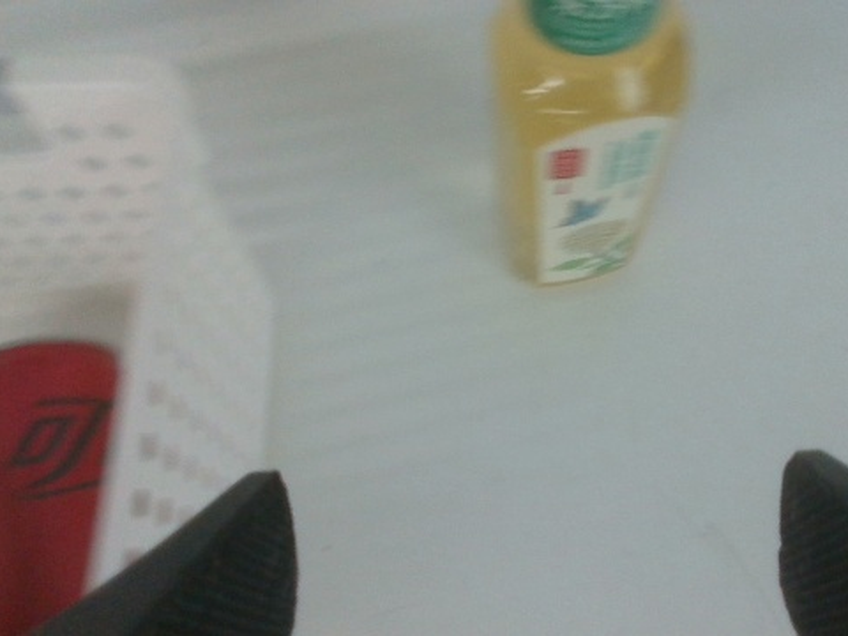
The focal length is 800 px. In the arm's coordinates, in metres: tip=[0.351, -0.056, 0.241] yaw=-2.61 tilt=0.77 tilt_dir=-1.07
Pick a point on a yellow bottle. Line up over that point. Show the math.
Yellow bottle: at (599, 143)
Spot straight below the gripper: (528, 609)
Error right in the image ≈ 0.025 m
Error up in the image ≈ 0.126 m
Image right, in the arm's axes = (cos(yaw), sin(yaw)) = (cos(-2.61), sin(-2.61)) = (-0.862, -0.507)
Image up, in the arm's axes = (-sin(yaw), cos(yaw)) = (0.507, -0.862)
Move = error right × image right + error up × image up = 0.025 × (-0.862, -0.507) + 0.126 × (0.507, -0.862) = (0.042, -0.121) m
Target = tip + move = (0.351, -0.056) + (0.042, -0.121) = (0.393, -0.177) m
Distance to move = √(0.042² + (-0.121)²) = 0.128 m
Lined up already (within 0.02 m)? 0.128 ≥ 0.02, so no
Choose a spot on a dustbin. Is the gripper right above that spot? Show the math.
Dustbin: at (186, 302)
Spot straight below the gripper: (528, 609)
Error right in the image ≈ -0.106 m
Error up in the image ≈ 0.089 m
Image right, in the arm's axes = (cos(yaw), sin(yaw)) = (cos(-2.61), sin(-2.61)) = (-0.862, -0.507)
Image up, in the arm's axes = (-sin(yaw), cos(yaw)) = (0.507, -0.862)
Move = error right × image right + error up × image up = -0.106 × (-0.862, -0.507) + 0.089 × (0.507, -0.862) = (0.136, -0.023) m
Target = tip + move = (0.351, -0.056) + (0.136, -0.023) = (0.487, -0.079) m
Distance to move = √(0.136² + (-0.023)²) = 0.138 m
Lined up (within 0.02 m)? 0.138 ≥ 0.02, so no
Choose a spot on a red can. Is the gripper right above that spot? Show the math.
Red can: at (34, 461)
Spot straight below the gripper: (528, 609)
Error right in the image ≈ -0.167 m
Error up in the image ≈ 0.049 m
Image right, in the arm's axes = (cos(yaw), sin(yaw)) = (cos(-2.61), sin(-2.61)) = (-0.862, -0.507)
Image up, in the arm's axes = (-sin(yaw), cos(yaw)) = (0.507, -0.862)
Move = error right × image right + error up × image up = -0.167 × (-0.862, -0.507) + 0.049 × (0.507, -0.862) = (0.169, 0.042) m
Target = tip + move = (0.351, -0.056) + (0.169, 0.042) = (0.520, -0.014) m
Distance to move = √(0.169² + 0.042²) = 0.174 m
Lined up (within 0.02 m)? 0.174 ≥ 0.02, so no
